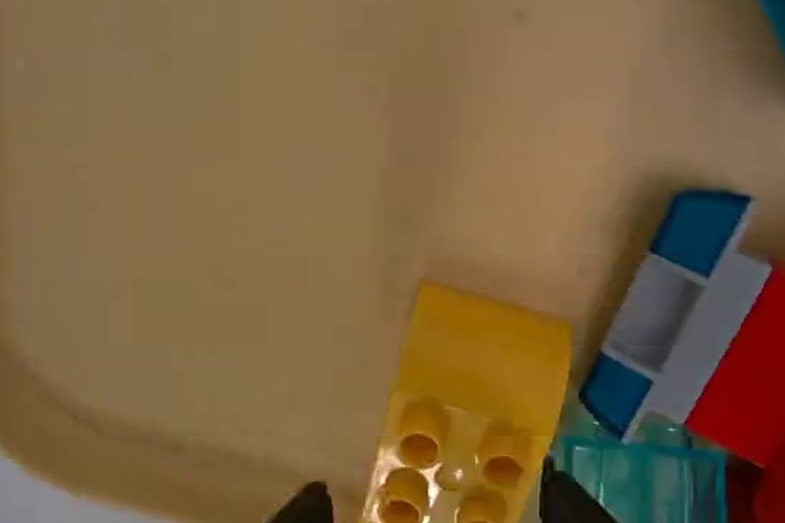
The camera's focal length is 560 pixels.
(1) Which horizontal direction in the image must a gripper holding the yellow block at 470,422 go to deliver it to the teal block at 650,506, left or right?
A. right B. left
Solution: A
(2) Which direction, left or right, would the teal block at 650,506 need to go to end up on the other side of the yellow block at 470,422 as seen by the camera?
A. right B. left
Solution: B
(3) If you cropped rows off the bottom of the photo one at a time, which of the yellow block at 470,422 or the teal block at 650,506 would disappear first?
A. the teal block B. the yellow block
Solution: A
